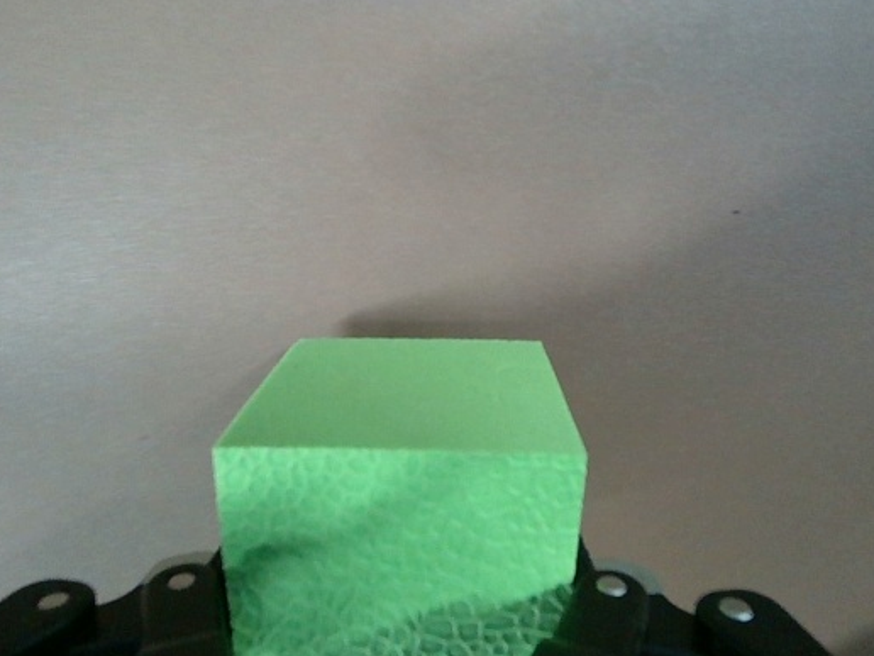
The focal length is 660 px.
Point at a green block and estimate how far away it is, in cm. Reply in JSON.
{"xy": [402, 475], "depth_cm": 10.7}
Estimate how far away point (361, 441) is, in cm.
10.9
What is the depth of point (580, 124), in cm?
16.8
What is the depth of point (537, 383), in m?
0.139
